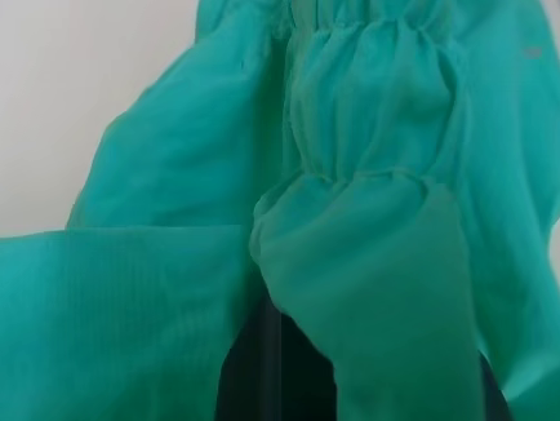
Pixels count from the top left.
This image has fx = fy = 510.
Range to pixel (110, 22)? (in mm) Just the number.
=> 254
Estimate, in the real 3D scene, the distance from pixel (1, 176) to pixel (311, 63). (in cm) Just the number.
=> 18.4
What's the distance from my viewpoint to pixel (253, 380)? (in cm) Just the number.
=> 6.4
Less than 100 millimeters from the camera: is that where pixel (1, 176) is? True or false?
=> False.
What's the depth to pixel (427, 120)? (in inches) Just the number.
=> 3.1
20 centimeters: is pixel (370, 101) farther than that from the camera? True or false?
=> False.
